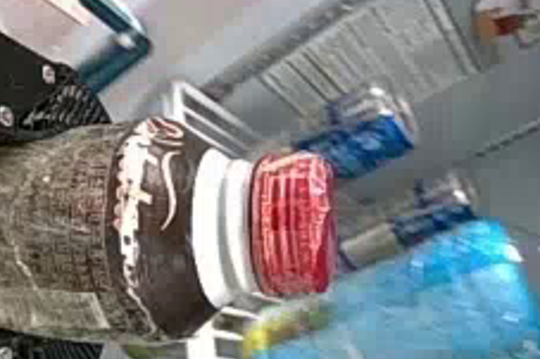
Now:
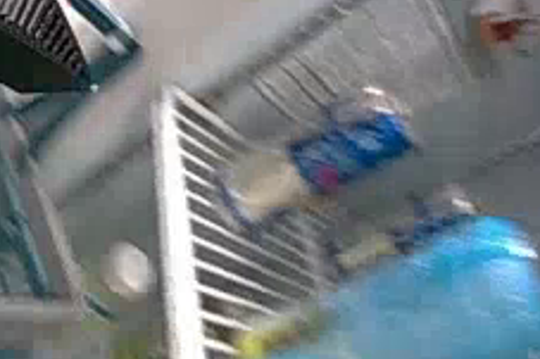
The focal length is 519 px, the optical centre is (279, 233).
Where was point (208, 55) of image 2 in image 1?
[215, 51]
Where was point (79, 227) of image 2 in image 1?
hidden
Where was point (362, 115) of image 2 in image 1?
[364, 116]
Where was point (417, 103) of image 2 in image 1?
[420, 94]
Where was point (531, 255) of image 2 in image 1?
[518, 260]
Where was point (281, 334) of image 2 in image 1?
[285, 324]
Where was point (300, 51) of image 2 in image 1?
[306, 45]
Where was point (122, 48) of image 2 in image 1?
[133, 45]
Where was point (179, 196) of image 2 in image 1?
hidden
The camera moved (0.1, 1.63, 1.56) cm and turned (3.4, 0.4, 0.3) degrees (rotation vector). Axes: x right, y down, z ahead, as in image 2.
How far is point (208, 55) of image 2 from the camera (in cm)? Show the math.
Same point in image 1: (215, 51)
Lens distortion: small
Without the rotation = (215, 51) rotated by (-3.4, -0.4, -0.3) degrees = (212, 85)
Parallax in y = 85 - 55 = 30 px
Pixels from centre = 85 - 233 = -148 px
Depth = (focal length · move down - pixels from centre · move ahead) / parallax = (519 · 1.63 - (-148) · 1.56) / 30 = (845.97 - (-230.88)) / 30 = 1076.85 / 30 = 35.9 cm
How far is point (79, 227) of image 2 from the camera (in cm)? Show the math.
Same point in image 1: hidden, so can't triangulate
Estimated depth ≈ 51.0 cm
